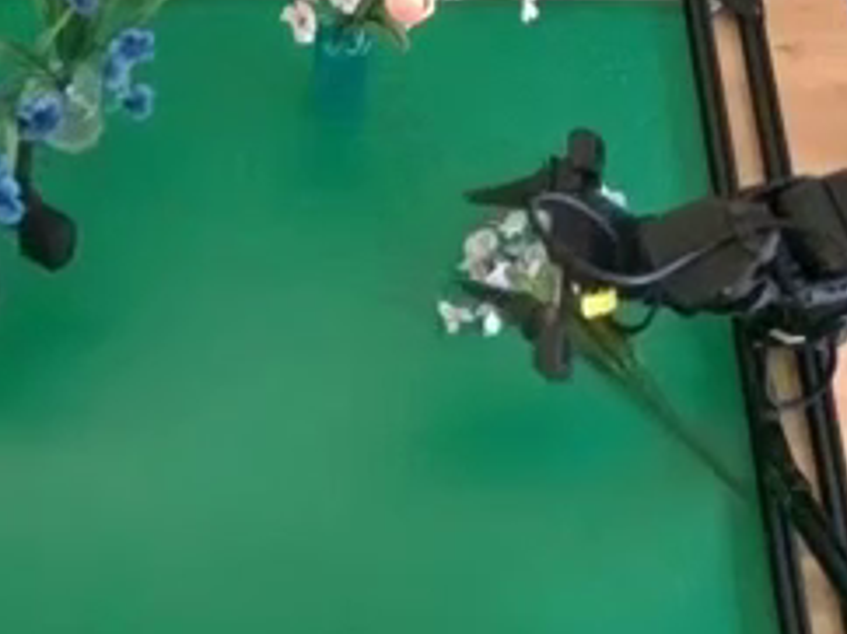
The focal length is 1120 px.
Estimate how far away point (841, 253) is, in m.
0.712
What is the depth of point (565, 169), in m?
0.811
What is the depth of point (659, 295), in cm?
76.2
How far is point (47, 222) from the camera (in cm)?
90.0
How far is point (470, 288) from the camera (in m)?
0.821
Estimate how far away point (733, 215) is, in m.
0.679
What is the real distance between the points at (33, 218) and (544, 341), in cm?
40.9
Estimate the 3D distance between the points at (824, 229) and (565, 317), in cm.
17.8
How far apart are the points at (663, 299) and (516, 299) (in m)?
0.099
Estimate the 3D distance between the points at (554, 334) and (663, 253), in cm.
11.1
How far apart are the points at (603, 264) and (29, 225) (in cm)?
44.4
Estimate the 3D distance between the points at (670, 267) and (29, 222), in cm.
48.8
